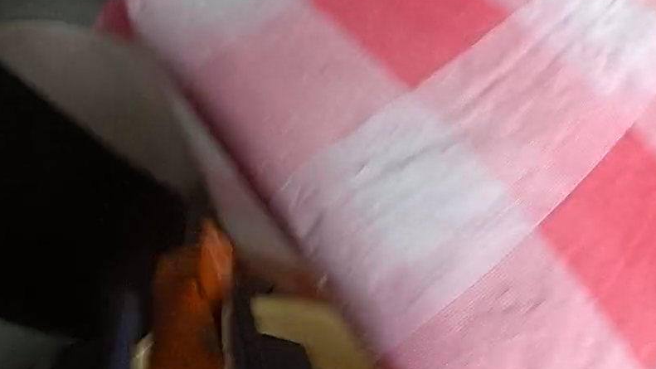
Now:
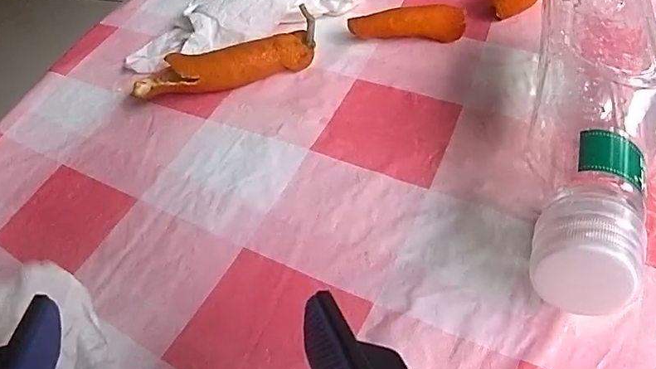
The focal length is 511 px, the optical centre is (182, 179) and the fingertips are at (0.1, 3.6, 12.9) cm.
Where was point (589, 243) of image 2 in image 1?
out of view
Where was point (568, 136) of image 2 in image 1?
out of view
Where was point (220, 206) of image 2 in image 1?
[608, 64]
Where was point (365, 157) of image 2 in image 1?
out of view
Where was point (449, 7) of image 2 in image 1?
out of view
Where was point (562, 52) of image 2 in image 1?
out of view
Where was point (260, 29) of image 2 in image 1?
out of view
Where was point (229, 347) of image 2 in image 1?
[610, 239]
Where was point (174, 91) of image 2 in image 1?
out of view
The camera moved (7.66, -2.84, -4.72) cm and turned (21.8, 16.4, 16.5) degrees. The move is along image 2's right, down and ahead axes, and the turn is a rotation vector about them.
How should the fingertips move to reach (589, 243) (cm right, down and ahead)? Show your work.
In image 1: out of view, so can't triangulate
Depth ≈ 10.8 cm
Right of the camera ≈ 11.4 cm
Down from the camera ≈ 1.8 cm
From the fingertips = (right, down, depth) - fingertips = (11.4, 1.8, 10.8) - (0.1, 3.6, 12.9) = (11.3, -1.8, -2.1) cm
Would the fingertips close on that exact spot? no
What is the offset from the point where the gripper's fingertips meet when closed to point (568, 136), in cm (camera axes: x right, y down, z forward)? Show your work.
In image 1: out of view, so can't triangulate
Depth ≈ 13.4 cm
Right of the camera ≈ 12.9 cm
Down from the camera ≈ -1.4 cm
From the fingertips = (right, down, depth) - fingertips = (12.9, -1.4, 13.4) - (0.1, 3.6, 12.9) = (12.8, -5.0, 0.5) cm
Would the fingertips close on that exact spot? no
